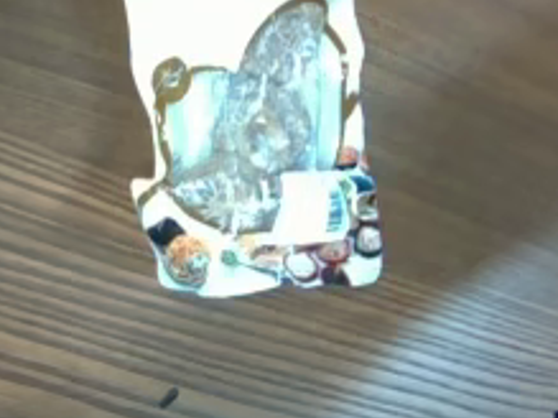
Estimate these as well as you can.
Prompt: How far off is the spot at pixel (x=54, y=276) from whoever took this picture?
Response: About 41.5cm.

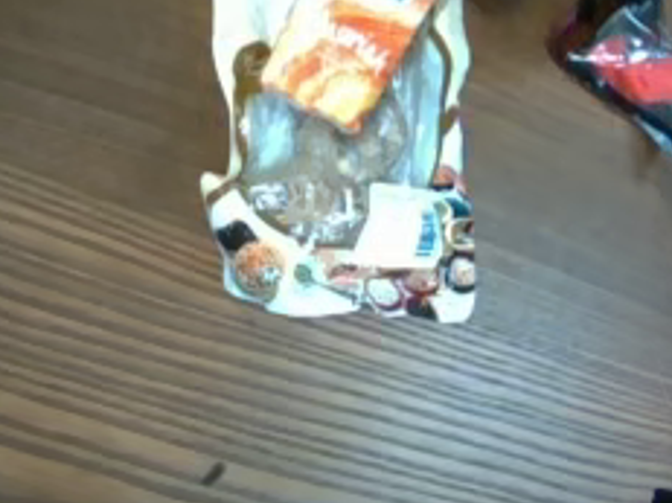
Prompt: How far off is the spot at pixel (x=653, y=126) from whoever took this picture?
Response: About 54.2cm.

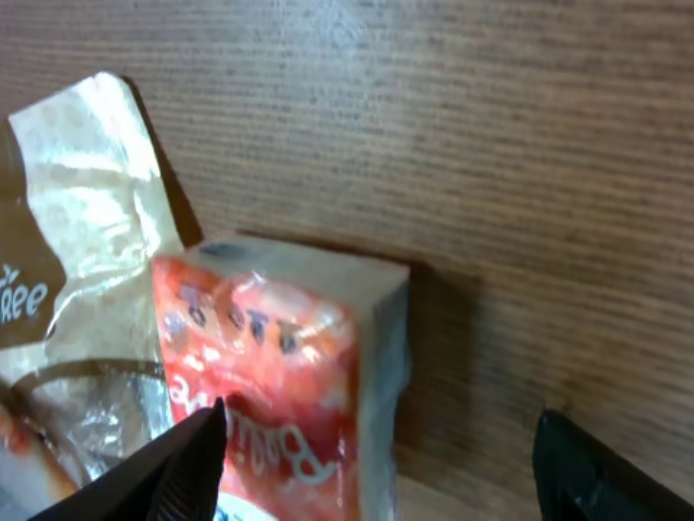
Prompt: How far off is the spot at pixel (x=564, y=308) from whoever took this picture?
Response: About 8.6cm.

